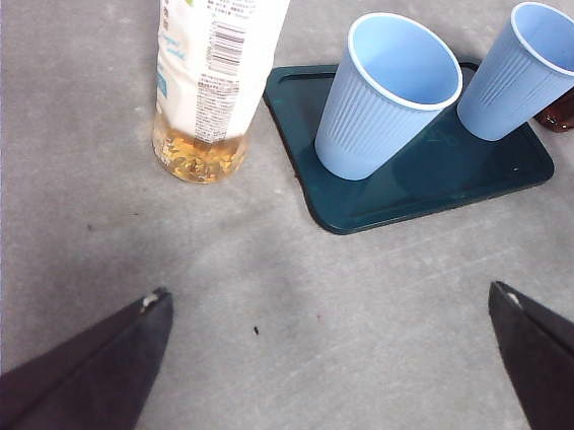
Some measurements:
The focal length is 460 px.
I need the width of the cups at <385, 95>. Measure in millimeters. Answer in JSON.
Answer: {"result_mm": 75}
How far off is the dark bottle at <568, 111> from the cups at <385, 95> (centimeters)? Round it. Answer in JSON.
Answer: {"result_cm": 30}
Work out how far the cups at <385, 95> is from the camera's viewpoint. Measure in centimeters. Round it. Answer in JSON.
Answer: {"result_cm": 28}
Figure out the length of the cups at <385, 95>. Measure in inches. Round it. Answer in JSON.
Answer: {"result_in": 5}
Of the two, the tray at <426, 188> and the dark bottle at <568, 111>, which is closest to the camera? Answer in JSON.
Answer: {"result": "tray"}
